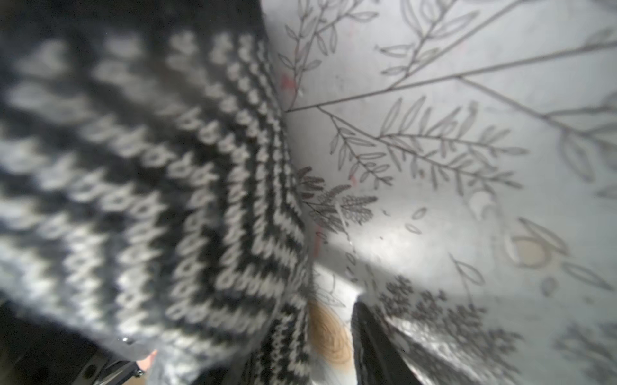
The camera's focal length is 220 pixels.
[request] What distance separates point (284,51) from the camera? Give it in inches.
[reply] 3.2 inches.
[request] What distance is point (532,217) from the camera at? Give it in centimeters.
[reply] 5.0 centimeters.
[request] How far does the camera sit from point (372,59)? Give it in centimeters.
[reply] 6.3 centimeters.
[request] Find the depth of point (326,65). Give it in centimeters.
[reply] 7.3 centimeters.
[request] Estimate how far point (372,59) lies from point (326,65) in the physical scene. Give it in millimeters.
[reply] 17 millimeters.
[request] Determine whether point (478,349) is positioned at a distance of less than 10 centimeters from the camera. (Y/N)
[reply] Y.
